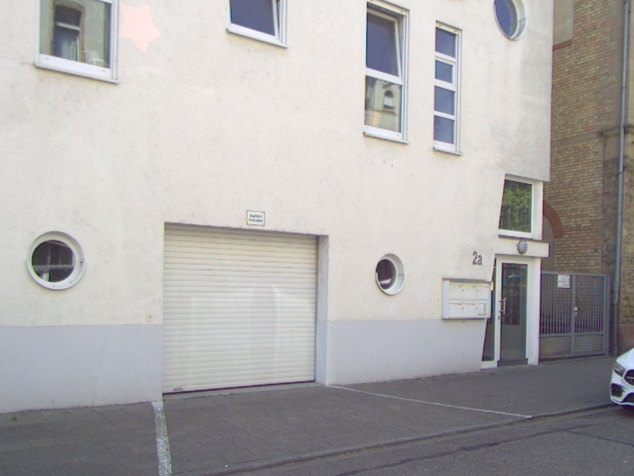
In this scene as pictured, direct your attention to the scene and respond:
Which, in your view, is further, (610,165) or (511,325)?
(610,165)

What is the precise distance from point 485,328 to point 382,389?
511 cm

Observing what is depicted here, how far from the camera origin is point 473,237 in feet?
37.5

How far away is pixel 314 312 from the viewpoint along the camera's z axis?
9530 mm

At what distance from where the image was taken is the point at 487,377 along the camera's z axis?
399 inches

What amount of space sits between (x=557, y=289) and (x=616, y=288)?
148 centimetres

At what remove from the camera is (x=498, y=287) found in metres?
13.5

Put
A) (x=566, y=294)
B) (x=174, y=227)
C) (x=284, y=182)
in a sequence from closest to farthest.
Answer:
1. (x=174, y=227)
2. (x=284, y=182)
3. (x=566, y=294)

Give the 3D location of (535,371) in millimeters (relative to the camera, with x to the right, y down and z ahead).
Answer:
(4067, 2401, 10977)

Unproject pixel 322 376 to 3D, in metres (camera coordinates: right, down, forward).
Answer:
(0.09, 2.12, 9.23)

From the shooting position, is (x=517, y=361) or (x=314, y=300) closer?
(x=314, y=300)

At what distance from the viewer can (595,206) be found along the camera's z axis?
1514 centimetres

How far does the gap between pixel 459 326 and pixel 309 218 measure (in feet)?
12.6

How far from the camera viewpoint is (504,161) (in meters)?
12.0

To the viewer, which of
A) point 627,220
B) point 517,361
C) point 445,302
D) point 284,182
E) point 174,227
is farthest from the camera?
point 627,220

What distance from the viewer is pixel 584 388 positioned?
945 centimetres

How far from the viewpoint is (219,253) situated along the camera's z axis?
8.64 metres

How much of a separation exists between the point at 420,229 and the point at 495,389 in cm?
298

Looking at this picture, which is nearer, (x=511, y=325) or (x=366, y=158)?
(x=366, y=158)

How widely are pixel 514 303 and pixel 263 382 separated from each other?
254 inches

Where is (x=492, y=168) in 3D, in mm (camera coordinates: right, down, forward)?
(3410, -1280, 11804)

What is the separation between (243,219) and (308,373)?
268 centimetres

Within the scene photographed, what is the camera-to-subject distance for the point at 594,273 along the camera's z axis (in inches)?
585
